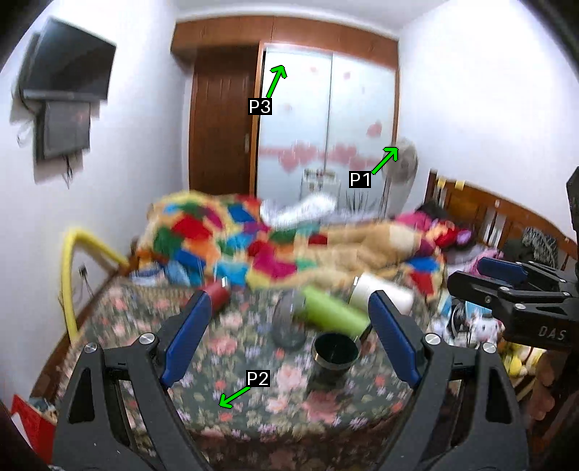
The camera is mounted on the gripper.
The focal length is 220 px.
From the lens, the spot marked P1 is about 1.720 metres away.
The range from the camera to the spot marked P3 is 1.816 metres.
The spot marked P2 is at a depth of 0.261 metres.
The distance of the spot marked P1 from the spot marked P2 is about 2.060 metres.
